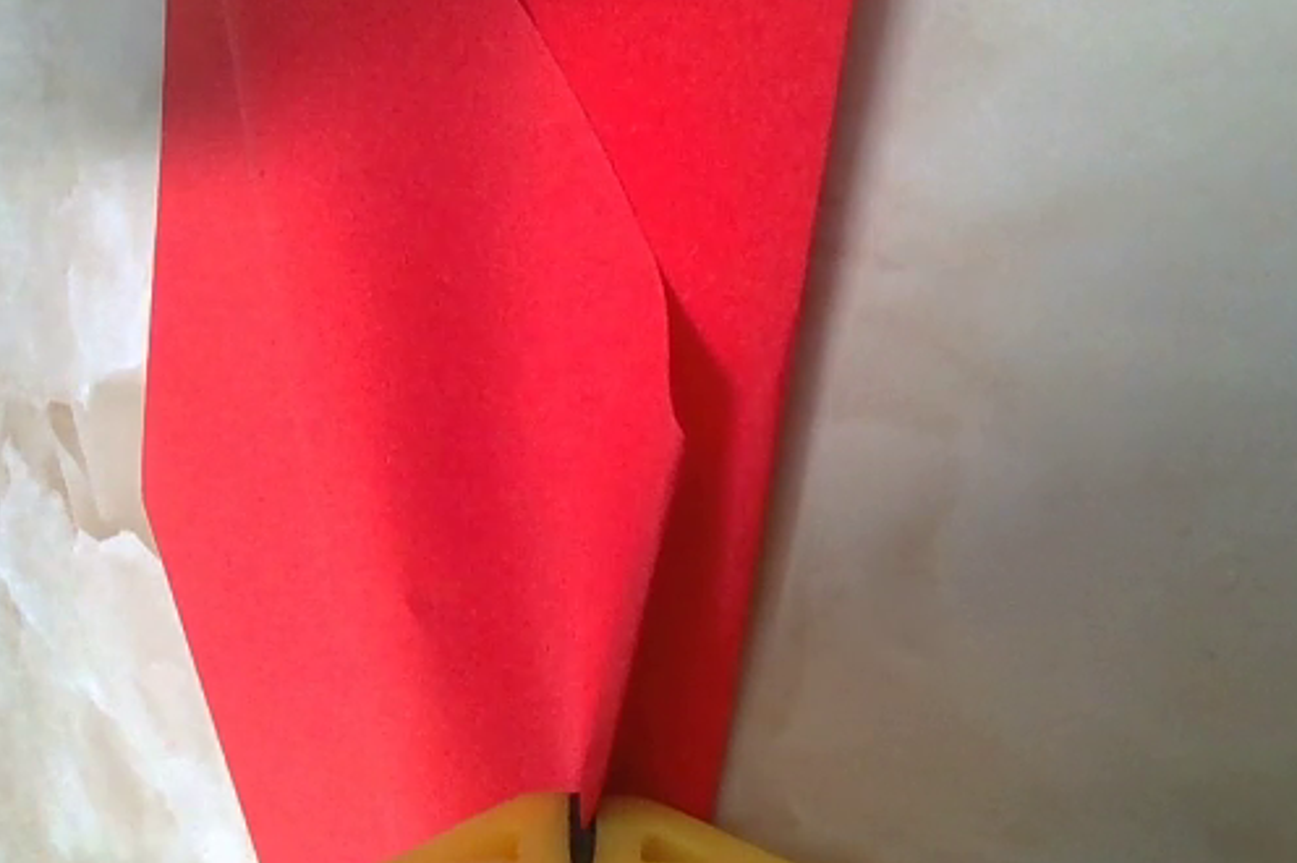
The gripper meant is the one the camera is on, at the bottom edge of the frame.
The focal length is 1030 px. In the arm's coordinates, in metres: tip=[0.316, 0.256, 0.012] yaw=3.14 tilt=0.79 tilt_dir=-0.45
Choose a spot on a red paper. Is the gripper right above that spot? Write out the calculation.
Red paper: at (503, 74)
Where the gripper would land: (609, 839)
Offset right in the picture: about -0.008 m
Offset up in the picture: about 0.069 m
Picture right, in the arm's axes = (cos(yaw), sin(yaw)) = (cos(3.14), sin(3.14)) = (-1.000, 0.002)
Picture up, in the arm's axes = (-sin(yaw), cos(yaw)) = (-0.002, -1.000)
Move = offset right * picture right + offset up * picture up = -0.008 * (-1.000, 0.002) + 0.069 * (-0.002, -1.000) = (0.008, -0.069) m
New position = tip + move = (0.316, 0.256) + (0.008, -0.069) = (0.324, 0.187) m
Length of the move = sqrt(0.008^2 + (-0.069)^2) = 0.069 m
Lined up (within 0.02 m)? 0.069 >= 0.02, so no
